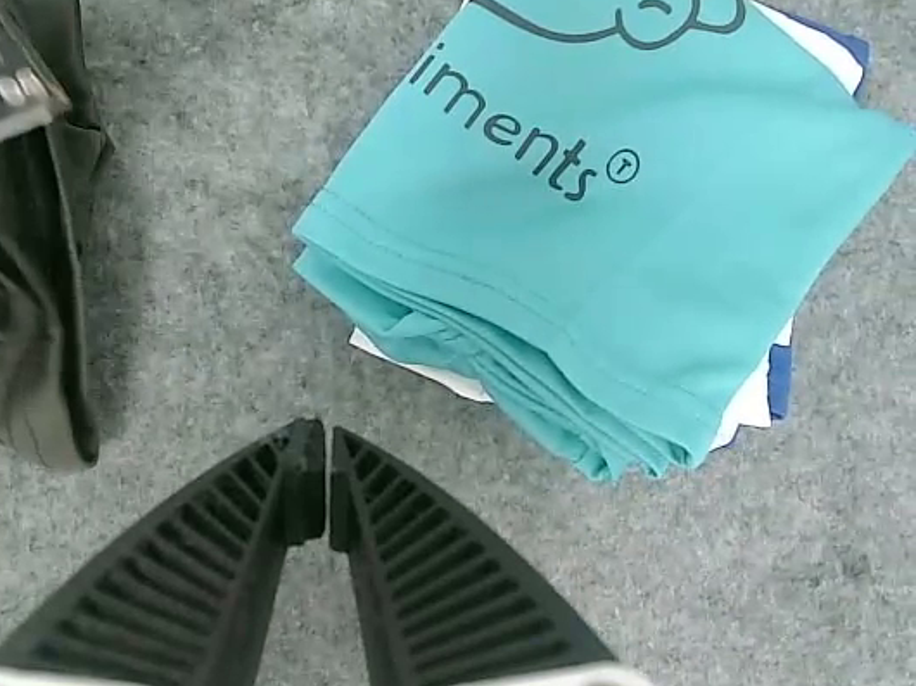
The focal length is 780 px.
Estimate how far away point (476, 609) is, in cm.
9.1
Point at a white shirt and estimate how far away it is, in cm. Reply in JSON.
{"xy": [457, 384], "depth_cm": 26.4}
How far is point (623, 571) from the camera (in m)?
0.303
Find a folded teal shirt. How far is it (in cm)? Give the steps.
Location: (623, 213)
Opposite edges: (411, 71), (796, 310)
Apparent span = √((796 − 411)² + (310 − 71)²) = 453 px
True span ≈ 14.8 cm
Distance = focal length × true span / apparent span = 780 × 14.8 / 453 = 25.5 cm
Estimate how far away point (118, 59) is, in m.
0.278
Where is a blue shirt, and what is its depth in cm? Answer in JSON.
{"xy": [858, 50], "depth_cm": 29.2}
